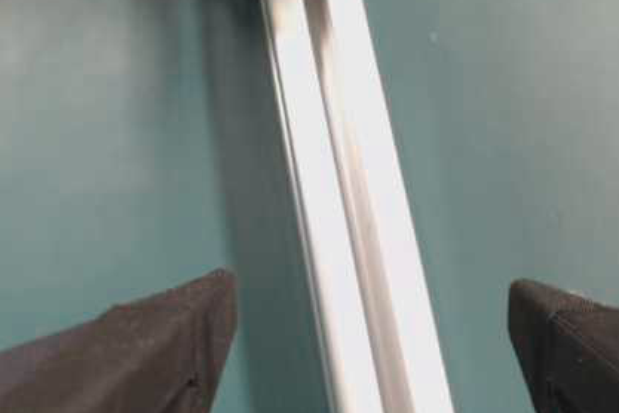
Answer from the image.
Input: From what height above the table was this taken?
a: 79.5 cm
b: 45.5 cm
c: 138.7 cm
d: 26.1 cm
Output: d
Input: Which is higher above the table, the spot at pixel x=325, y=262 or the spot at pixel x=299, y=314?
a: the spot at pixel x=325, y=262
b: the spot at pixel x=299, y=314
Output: a
